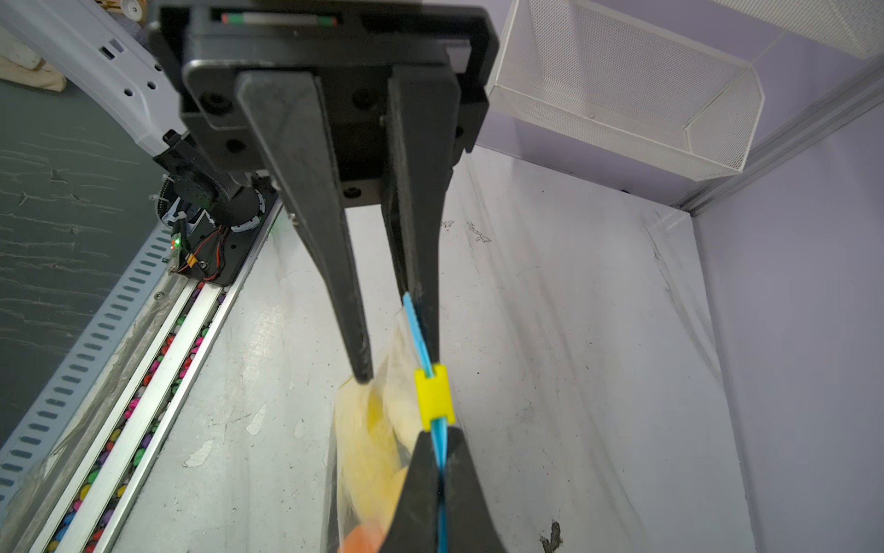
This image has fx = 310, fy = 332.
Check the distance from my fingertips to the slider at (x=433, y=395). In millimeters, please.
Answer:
17 mm
